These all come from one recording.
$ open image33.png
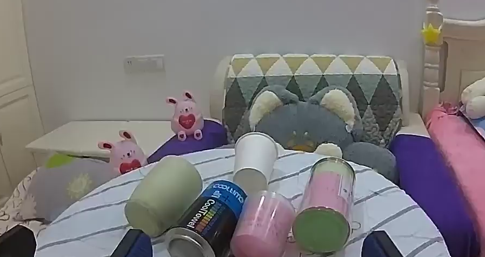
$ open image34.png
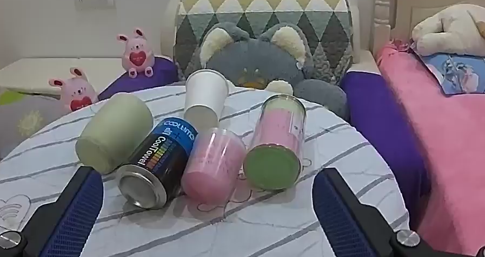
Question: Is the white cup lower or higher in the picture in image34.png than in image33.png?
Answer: Higher

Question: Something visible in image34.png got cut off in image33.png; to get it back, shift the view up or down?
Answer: Down

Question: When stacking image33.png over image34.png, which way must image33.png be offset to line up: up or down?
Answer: Up

